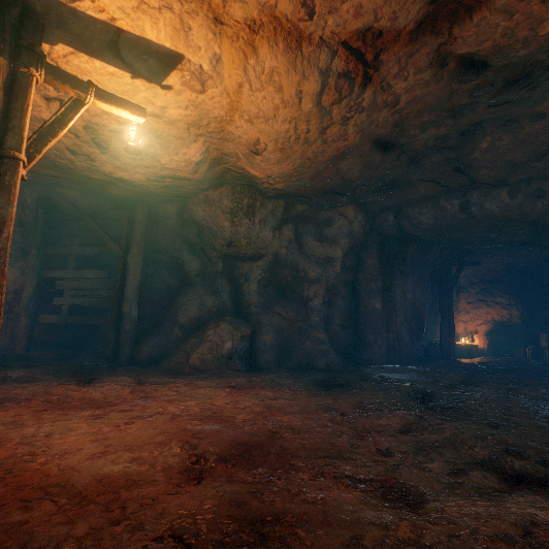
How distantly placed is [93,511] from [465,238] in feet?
41.8

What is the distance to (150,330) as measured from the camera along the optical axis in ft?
31.9

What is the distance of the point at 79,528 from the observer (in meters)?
1.89

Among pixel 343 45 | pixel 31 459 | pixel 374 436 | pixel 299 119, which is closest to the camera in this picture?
pixel 31 459

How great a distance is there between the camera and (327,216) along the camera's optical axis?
10.3 metres

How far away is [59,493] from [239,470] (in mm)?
1259

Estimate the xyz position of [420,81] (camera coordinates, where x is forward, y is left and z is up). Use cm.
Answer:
(493, -220, 292)

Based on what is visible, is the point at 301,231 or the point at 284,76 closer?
the point at 284,76

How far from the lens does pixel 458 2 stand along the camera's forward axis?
3809 mm

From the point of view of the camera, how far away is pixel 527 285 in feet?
52.8

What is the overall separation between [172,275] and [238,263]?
2603 millimetres

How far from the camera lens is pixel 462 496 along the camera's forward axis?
2.38 metres

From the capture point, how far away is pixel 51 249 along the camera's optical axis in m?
10.2

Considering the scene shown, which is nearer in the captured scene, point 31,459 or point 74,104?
point 31,459

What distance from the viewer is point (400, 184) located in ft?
29.5

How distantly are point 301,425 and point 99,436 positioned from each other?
2.15 m

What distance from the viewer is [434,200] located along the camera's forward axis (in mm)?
10039

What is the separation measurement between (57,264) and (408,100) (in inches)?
439

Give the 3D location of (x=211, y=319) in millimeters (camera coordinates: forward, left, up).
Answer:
(9591, 1828, -1295)

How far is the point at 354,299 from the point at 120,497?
1072 centimetres

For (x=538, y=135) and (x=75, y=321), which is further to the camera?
(x=75, y=321)

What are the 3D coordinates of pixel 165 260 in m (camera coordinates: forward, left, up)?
(10.93, 3.57, 0.46)

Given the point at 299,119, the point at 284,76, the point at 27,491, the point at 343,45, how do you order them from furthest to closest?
1. the point at 299,119
2. the point at 284,76
3. the point at 343,45
4. the point at 27,491
